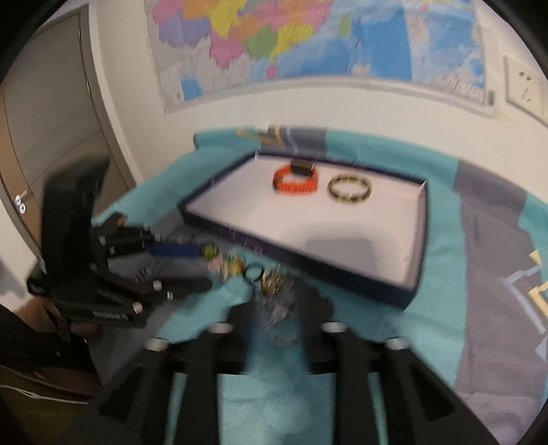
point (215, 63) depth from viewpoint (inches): 15
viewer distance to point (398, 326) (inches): 5
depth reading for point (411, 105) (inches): 9
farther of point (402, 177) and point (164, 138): point (164, 138)
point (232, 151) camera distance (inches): 20
